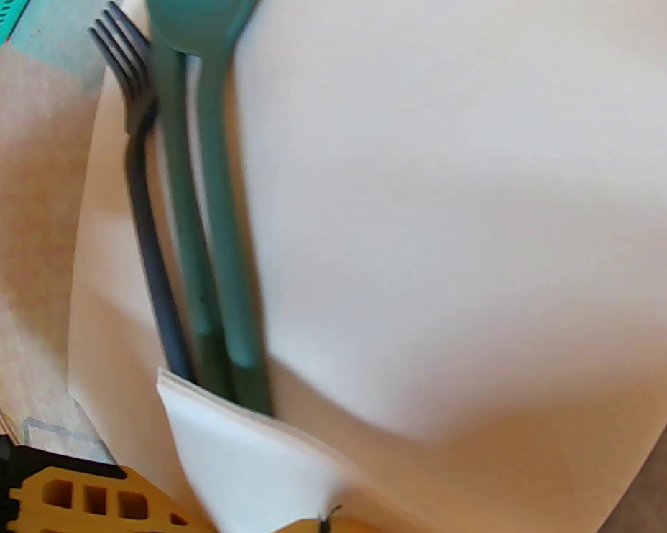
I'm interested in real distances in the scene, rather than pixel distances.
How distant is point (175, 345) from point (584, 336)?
0.101 meters

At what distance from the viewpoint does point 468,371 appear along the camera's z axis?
80 millimetres

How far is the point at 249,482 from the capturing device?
0.346 feet

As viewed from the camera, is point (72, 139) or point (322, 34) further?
point (72, 139)

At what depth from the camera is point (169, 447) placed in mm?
144

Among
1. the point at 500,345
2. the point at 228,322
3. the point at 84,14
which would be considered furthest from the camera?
the point at 84,14

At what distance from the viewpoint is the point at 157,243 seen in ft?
0.431

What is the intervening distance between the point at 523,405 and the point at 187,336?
9.0 centimetres

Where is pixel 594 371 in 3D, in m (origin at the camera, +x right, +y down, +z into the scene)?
(0.041, 0.016, 0.065)

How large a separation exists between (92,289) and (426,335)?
5.68 inches

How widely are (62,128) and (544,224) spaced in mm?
217

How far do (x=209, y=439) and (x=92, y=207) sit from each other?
0.111 m

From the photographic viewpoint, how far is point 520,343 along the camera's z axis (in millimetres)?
74

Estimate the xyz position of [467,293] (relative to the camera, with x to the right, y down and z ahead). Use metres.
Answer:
(0.023, 0.004, 0.080)

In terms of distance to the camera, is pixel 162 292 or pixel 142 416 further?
pixel 142 416

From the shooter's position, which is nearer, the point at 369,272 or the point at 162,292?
the point at 369,272

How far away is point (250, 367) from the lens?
0.108m

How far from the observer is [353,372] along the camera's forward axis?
9.5 centimetres

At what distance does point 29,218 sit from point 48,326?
2.70 inches

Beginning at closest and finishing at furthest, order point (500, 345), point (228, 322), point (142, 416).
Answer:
1. point (500, 345)
2. point (228, 322)
3. point (142, 416)

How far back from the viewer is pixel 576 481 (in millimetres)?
67

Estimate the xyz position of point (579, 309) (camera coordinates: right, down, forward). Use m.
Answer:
(0.038, 0.006, 0.067)

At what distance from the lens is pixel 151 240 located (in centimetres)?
13.1
